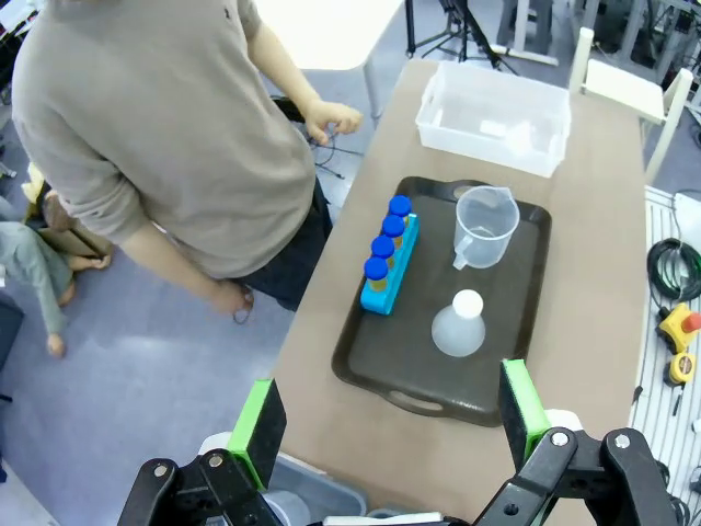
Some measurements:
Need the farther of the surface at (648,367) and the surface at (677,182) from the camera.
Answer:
surface at (677,182)
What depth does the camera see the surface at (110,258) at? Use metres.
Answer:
1.9
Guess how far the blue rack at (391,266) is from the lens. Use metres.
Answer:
0.6
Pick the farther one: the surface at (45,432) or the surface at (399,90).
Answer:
surface at (45,432)
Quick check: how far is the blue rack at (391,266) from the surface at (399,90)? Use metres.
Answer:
0.5
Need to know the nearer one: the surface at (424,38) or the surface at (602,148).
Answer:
surface at (602,148)
